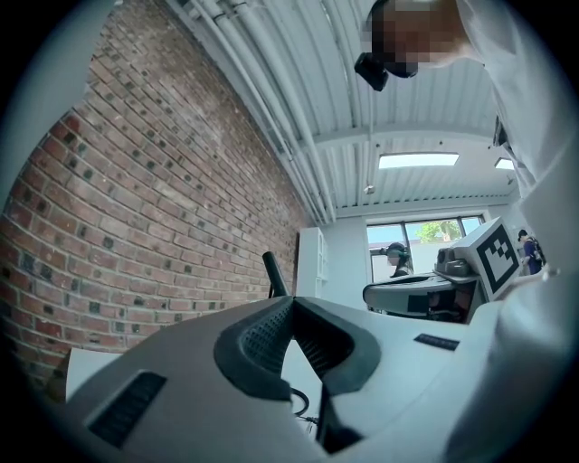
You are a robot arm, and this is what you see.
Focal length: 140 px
Q: Need depth of the spot at pixel (357, 239) from the camera.
A: 2.76 meters
Q: What is the depth value of the spot at pixel (351, 240)?
A: 2.79 meters
Q: From where this photo was taken, how far away is the spot at pixel (250, 144)?
A: 1.04 meters
Q: How far from the camera would you say the spot at pixel (215, 184) is?
A: 0.73 meters
Q: Let me know the depth of the spot at pixel (174, 250).
A: 0.49 meters
Q: I'd like to know the distance between the spot at pixel (250, 144) and the spot at pixel (351, 240).
A: 2.60 meters
Q: Please report how much more distance separates the camera from the spot at pixel (389, 235) than from the spot at pixel (295, 158).
A: 1.19 meters
